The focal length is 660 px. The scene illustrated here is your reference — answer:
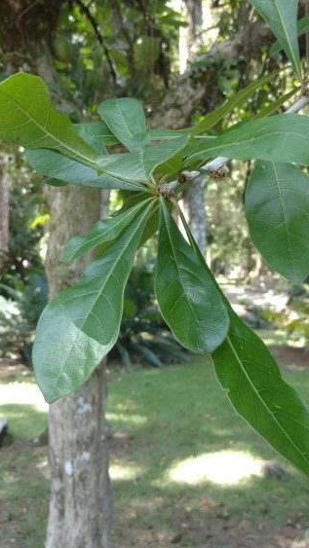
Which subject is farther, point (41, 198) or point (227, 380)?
point (41, 198)

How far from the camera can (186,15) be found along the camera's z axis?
18.1 feet

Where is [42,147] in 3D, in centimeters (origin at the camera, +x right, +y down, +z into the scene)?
(-12, -13, 68)

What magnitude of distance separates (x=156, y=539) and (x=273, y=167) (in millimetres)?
3642

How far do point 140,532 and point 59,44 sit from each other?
2862 mm

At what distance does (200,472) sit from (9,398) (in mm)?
2620

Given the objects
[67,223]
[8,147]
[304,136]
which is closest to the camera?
[304,136]

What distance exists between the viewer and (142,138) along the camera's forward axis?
703 mm

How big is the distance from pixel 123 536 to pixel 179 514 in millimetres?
427

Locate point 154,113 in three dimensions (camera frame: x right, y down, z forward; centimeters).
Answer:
(0, -64, 261)

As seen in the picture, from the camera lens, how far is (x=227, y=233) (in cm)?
1942

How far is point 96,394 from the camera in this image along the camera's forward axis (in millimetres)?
2526

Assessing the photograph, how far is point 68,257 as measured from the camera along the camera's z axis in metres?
0.73

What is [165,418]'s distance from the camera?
6.07 metres

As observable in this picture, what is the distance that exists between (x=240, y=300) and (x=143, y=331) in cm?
474

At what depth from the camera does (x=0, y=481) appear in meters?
4.77

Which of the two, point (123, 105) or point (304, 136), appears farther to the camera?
point (123, 105)

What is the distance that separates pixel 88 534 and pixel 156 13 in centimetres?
228

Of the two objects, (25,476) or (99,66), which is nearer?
(99,66)

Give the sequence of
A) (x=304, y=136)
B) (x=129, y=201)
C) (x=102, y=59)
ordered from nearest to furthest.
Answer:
(x=304, y=136) → (x=129, y=201) → (x=102, y=59)

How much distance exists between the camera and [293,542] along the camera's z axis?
3.91 m

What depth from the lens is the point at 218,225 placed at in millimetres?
19613

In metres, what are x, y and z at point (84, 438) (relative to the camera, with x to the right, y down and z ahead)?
(-0.26, 0.61, 2.50)
